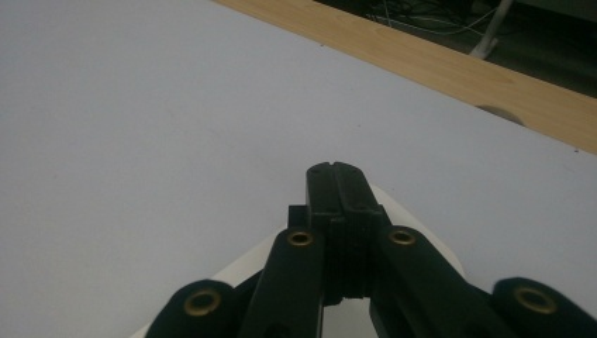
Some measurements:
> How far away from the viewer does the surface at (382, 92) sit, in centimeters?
22.5 cm
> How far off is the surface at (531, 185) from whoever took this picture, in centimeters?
17.9 cm
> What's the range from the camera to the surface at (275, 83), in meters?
0.229 m
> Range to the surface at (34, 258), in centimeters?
14.9 cm
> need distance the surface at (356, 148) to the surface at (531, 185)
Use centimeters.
10.4 cm
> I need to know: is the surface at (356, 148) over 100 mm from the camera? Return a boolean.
True
